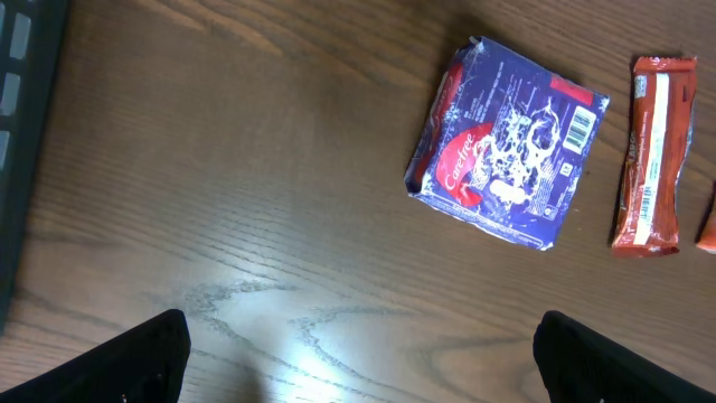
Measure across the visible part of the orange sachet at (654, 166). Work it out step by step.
Real size ≈ 17.7 cm
Edge pixels: (644, 256), (666, 59)
Size in pixels = √((666 - 644)² + (256 - 59)²) = 198 px
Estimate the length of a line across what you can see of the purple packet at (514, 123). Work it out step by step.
Real size ≈ 12.4 cm
Edge pixels: (472, 223), (538, 67)
Size in pixels = √((538 - 472)² + (223 - 67)²) = 169 px
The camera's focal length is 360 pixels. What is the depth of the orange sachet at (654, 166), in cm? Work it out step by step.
Distance from the camera = focal length × real size / size in pixels = 360 × 17.7 / 198 = 32.2 cm
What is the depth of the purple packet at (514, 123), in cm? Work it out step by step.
Distance from the camera = focal length × real size / size in pixels = 360 × 12.4 / 169 = 26.4 cm
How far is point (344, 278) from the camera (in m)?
0.317
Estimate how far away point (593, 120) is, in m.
0.272
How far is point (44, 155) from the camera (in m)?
0.277
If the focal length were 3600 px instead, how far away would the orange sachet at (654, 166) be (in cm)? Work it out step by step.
Distance from the camera = focal length × real size / size in pixels = 3600 × 17.7 / 198 = 321.8 cm
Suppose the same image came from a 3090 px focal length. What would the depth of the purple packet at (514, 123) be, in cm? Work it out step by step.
Distance from the camera = focal length × real size / size in pixels = 3090 × 12.4 / 169 = 226.7 cm
